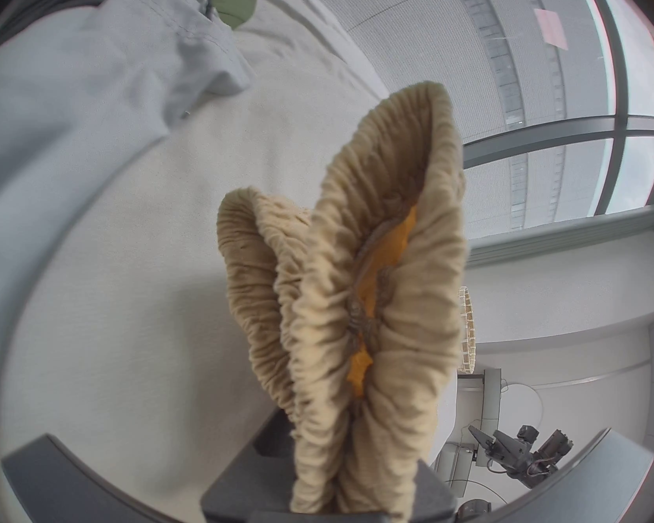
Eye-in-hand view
Prompt: Identify whichever of the spot at pixel (163, 145) and the spot at pixel (238, 153) lies farther from the camera.
Response: The spot at pixel (238, 153)

Prompt: From the camera, how far is the spot at pixel (326, 147)? Round it.
Response: About 20 centimeters

Prompt: Tell me the distance from the viewpoint to the spot at pixel (206, 248). Round it.
Response: About 9 centimeters

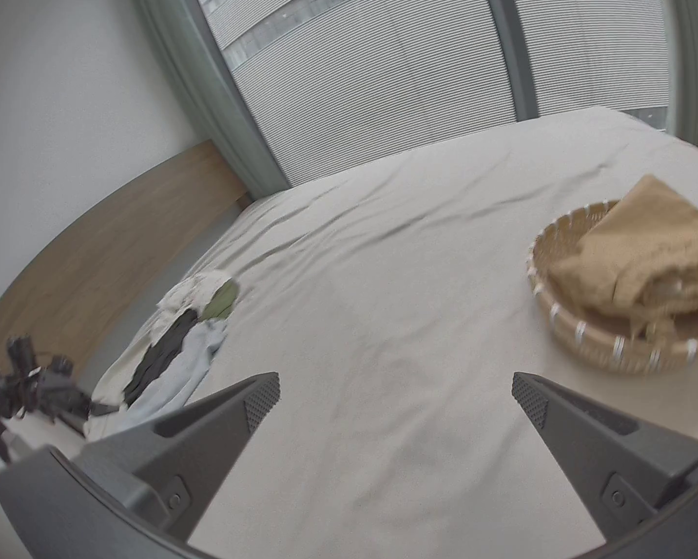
Prompt: Identify whichever of the spot at pixel (282, 93) and the spot at pixel (435, 441) lies farther from the camera.
Response: The spot at pixel (282, 93)

Prompt: From the camera, how far is the spot at pixel (286, 375)? Round it.
Response: About 42 centimeters

Prompt: Tell me the distance from the viewpoint to the spot at pixel (396, 73). Round it.
Response: About 92 centimeters

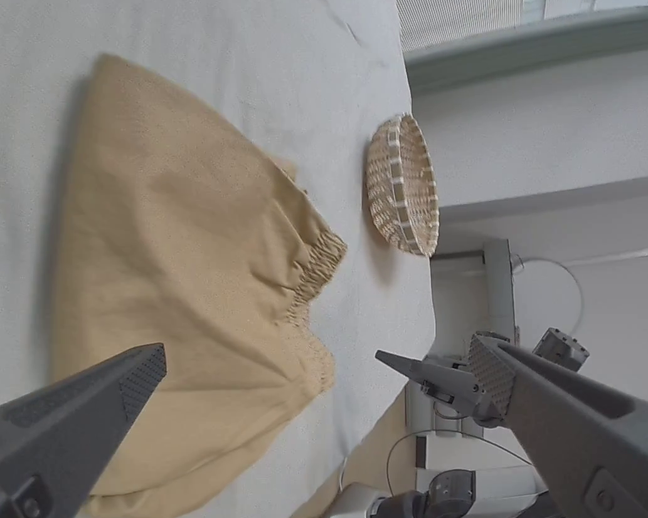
Prompt: Identify whichever of the spot at pixel (234, 64) and the spot at pixel (29, 236) lies farther from the camera.
Response: The spot at pixel (234, 64)

Prompt: From the camera, how far is the spot at pixel (125, 407)? Round it.
Response: About 7 centimeters

Prompt: Tell me the distance from the viewpoint to the spot at pixel (307, 361). Round it.
Response: About 27 centimeters

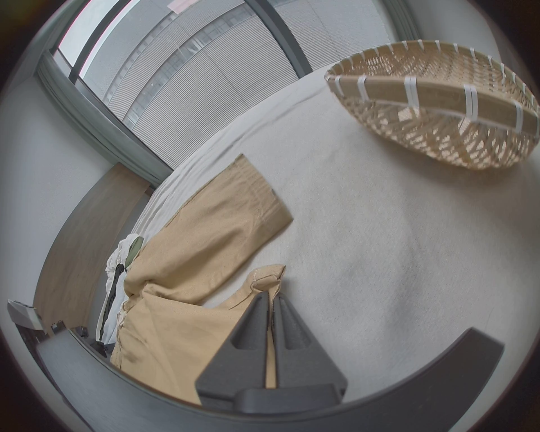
Prompt: Identify whichever of the spot at pixel (212, 189) and the spot at pixel (307, 200) lies farther from the camera.
Response: The spot at pixel (212, 189)

Prompt: From the camera, how far is the spot at pixel (321, 338)? Round it.
Response: About 7 centimeters

Prompt: Tell me the distance from the viewpoint to the spot at pixel (196, 285). Round it.
Response: About 15 centimeters

